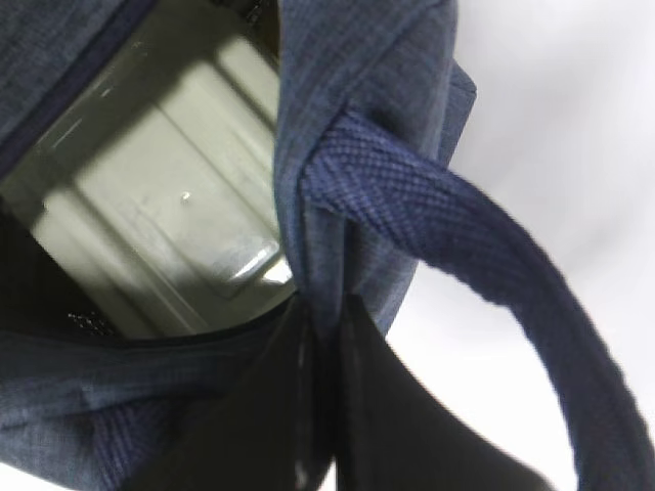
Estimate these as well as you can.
Query: In three-dimensional space, how far apart are point (412, 331) and point (604, 174), in inches?
Result: 4.8 inches
Query: How far does the camera sit from point (623, 319), in inches?
Result: 9.6 inches
Query: Depth of point (636, 305) from the viewer, in inches?
Result: 9.6 inches
Query: So how far away from us is point (370, 303) in this picture, in inches?
Result: 5.3 inches
Query: how far is point (622, 224) from point (636, 305) in real life
Measure in inches.
Result: 1.5 inches
